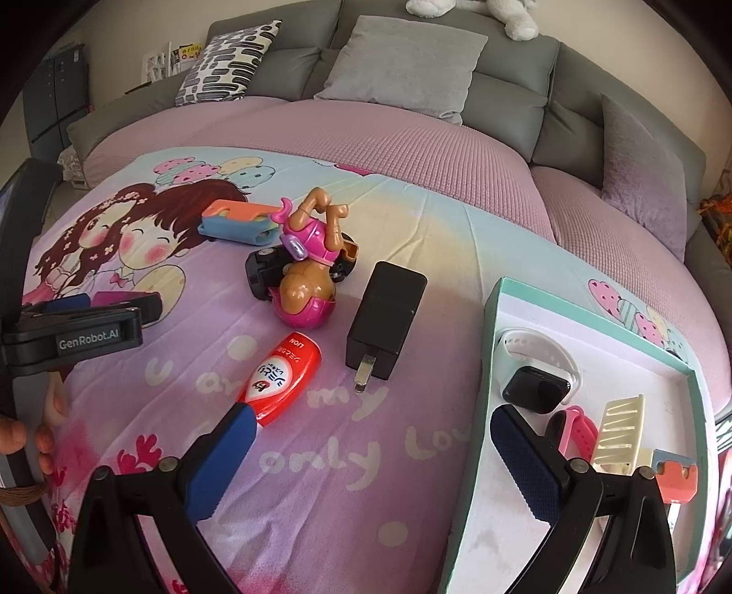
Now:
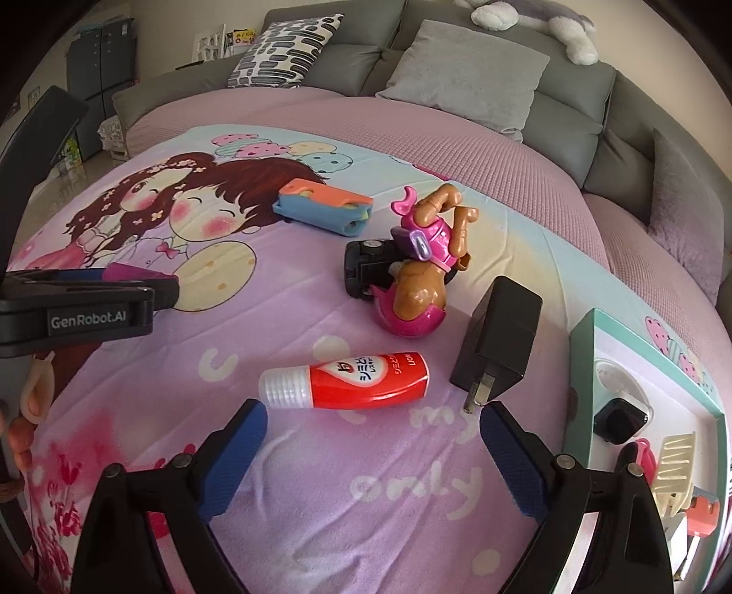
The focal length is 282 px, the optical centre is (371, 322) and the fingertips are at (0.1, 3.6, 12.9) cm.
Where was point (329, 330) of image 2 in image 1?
[241, 330]
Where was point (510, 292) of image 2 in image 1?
[387, 276]
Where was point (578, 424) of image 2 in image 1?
[482, 396]
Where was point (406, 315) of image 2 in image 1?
[292, 310]
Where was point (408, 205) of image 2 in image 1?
[285, 214]
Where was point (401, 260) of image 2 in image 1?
[291, 262]
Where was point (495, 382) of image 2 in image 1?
[376, 362]
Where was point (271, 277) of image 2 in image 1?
[197, 292]
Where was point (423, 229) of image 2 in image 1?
[297, 233]
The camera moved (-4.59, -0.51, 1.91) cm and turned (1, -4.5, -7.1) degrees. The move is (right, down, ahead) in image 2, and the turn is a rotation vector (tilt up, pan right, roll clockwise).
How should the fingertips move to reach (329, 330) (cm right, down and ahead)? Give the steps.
In image 1: (241, 330)
Lens distortion: too large to triangulate
Depth by eye ≈ 14.8 cm
Right of the camera = (x - centre x) * depth / focal length = (329 - 371) * 14.8 / 282 = -2.2 cm
Down from the camera = (y - centre y) * depth / focal length = (330 - 322) * 14.8 / 282 = 0.4 cm
From the fingertips = (right, down, depth) - fingertips = (-2.2, 0.4, 14.8) - (0.1, 3.6, 12.9) = (-2.3, -3.2, 1.9) cm
Between the fingers? no
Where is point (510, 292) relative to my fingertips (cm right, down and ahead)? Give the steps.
In image 1: (387, 276)
Lens distortion: too large to triangulate
Depth by eye ≈ 12.8 cm
Right of the camera ≈ 6.9 cm
Down from the camera ≈ -1.5 cm
From the fingertips = (right, down, depth) - fingertips = (6.9, -1.5, 12.8) - (0.1, 3.6, 12.9) = (6.8, -5.1, -0.1) cm
Between the fingers? no
